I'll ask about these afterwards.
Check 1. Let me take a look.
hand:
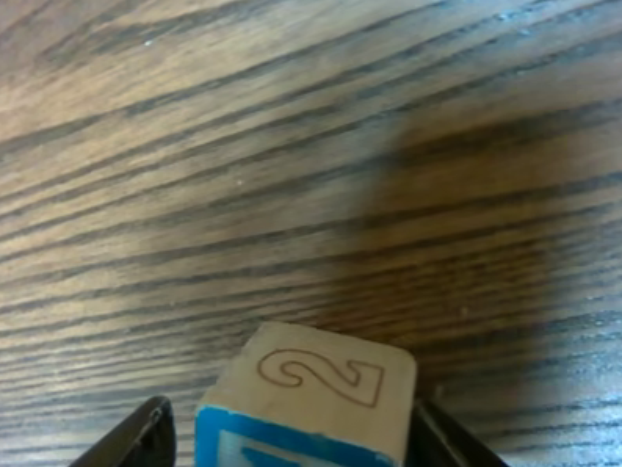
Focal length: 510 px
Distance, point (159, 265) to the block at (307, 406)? About 4.8 centimetres.
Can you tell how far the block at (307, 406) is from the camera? I'd estimate 7.3 centimetres.
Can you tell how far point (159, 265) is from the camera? Its depth is about 10.4 centimetres.
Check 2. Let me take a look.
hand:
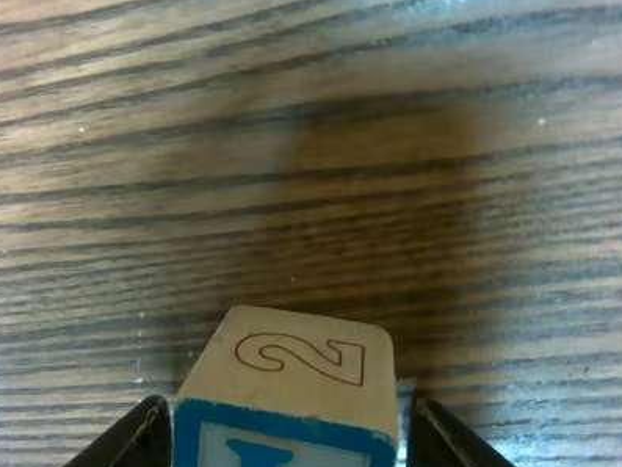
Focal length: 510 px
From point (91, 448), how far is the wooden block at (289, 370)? It comes to 3.0 centimetres.
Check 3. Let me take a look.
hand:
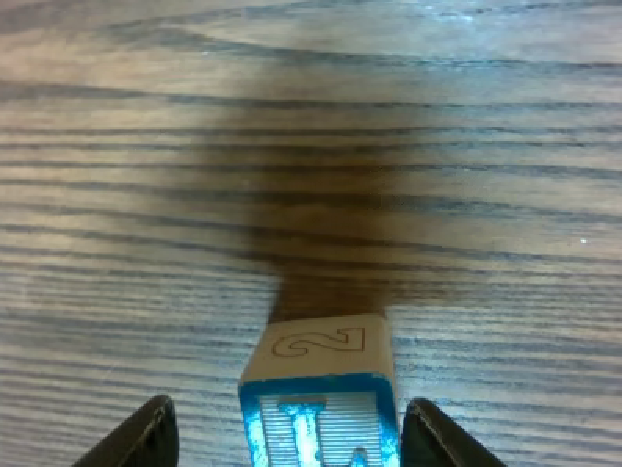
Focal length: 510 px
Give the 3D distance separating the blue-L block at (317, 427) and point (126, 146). Approximately 7.8 centimetres.
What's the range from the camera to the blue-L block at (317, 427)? About 9.6 centimetres from the camera.
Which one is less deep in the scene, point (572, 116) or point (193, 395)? That's point (572, 116).
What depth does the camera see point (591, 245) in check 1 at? About 8.3 centimetres.
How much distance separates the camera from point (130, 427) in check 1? Estimated at 7.8 centimetres.
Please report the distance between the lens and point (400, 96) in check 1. It's about 8.4 centimetres away.
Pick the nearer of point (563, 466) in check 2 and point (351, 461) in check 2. It looks like point (351, 461) in check 2 is nearer.
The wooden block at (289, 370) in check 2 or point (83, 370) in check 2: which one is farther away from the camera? I'd go with point (83, 370) in check 2.
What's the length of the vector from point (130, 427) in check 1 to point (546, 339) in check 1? Just about 7.0 centimetres.
